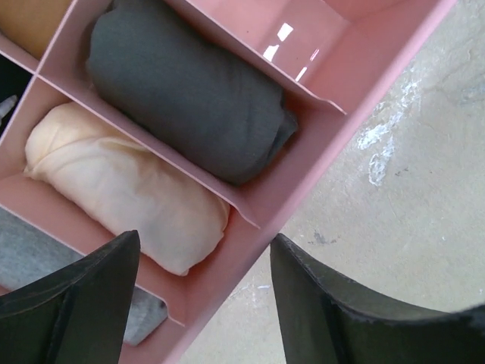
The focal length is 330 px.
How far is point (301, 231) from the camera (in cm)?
22.9
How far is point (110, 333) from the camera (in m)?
0.107
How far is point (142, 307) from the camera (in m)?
0.167
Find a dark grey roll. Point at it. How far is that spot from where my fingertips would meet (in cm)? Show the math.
Where the fingertips would meet: pixel (204, 237), depth ≈ 14.8 cm
Dark grey roll: pixel (188, 90), depth ≈ 14.2 cm
Forward = object depth − fingertip depth = 14.2 − 14.8 = -0.6 cm
Right of the fingertips ≈ -0.7 cm
Down from the fingertips ≈ -6.5 cm
Straight-line distance = √(forward² + right² + down²) = √((-0.6)² + (-0.7)² + (-6.5)²) = 6.6 cm
